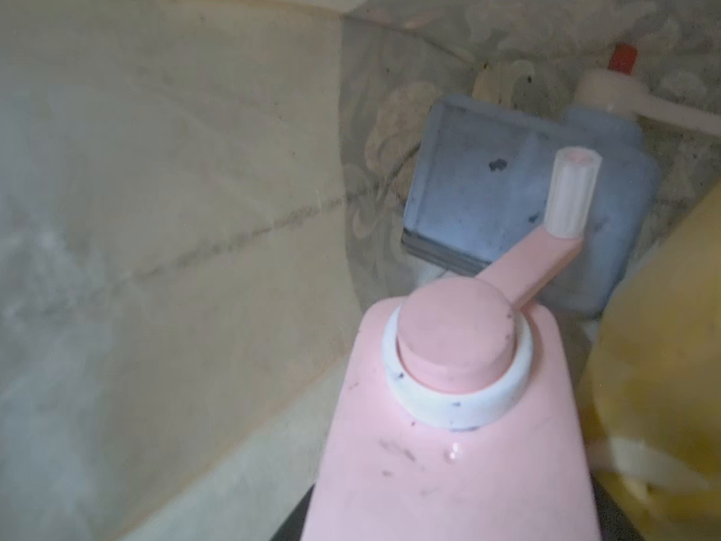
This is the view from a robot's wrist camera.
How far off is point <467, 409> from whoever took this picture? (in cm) 7 centimeters.
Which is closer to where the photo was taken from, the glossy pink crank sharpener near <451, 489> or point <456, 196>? The glossy pink crank sharpener near <451, 489>.
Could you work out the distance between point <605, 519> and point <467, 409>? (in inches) 1 inch.
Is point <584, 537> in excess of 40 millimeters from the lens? Yep.
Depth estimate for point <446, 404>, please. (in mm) 70 millimeters.
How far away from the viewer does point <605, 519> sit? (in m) 0.06 meters.
